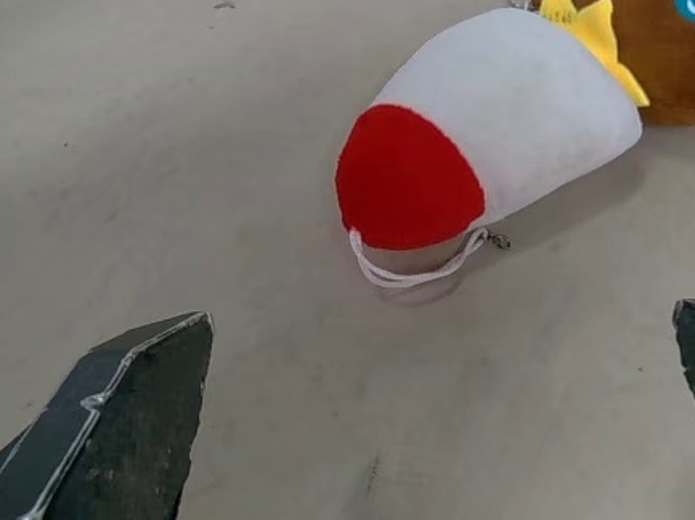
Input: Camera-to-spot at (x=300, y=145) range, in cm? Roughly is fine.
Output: about 22 centimetres
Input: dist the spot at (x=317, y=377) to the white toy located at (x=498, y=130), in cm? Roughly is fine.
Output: about 9 centimetres
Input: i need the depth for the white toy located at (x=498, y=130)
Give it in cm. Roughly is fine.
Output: about 18 centimetres
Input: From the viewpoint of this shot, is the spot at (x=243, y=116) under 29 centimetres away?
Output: yes
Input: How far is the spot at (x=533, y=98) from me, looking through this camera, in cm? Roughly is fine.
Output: about 18 centimetres
